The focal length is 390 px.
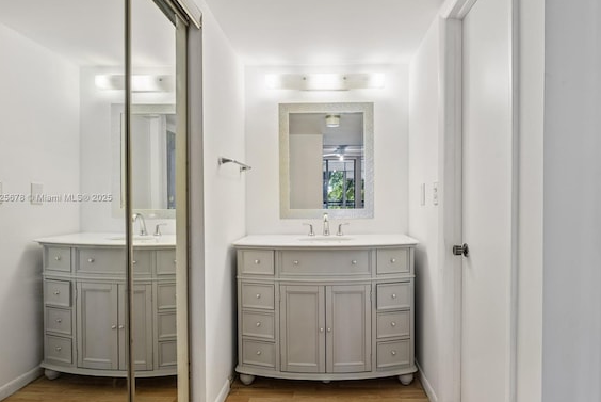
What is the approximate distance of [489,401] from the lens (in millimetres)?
1622

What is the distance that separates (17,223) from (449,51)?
6.52ft

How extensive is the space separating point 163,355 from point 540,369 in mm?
1486

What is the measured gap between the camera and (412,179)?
2826 millimetres

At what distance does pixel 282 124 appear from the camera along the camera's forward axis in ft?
10.2

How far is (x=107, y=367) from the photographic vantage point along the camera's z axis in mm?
1355

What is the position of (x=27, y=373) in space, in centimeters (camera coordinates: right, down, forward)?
(-68, 43, 100)

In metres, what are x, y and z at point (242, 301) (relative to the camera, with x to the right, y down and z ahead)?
(-0.37, 0.65, 2.53)

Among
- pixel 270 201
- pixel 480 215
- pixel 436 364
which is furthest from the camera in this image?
pixel 270 201

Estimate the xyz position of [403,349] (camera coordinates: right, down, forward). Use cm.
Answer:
(66, 95, 247)

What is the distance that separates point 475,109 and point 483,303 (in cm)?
89

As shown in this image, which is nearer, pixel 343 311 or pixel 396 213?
pixel 343 311

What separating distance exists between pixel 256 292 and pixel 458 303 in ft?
4.02

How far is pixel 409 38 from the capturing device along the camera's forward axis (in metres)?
2.49

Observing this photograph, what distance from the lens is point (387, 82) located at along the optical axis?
9.95 feet

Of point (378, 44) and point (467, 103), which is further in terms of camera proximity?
point (378, 44)

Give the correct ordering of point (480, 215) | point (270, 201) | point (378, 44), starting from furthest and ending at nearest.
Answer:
1. point (270, 201)
2. point (378, 44)
3. point (480, 215)

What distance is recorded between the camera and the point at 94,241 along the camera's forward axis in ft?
4.30

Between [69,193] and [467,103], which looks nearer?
[69,193]

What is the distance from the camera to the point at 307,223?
307cm

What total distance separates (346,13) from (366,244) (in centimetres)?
136

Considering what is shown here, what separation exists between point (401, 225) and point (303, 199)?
2.62 ft

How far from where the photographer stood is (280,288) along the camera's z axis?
2466mm
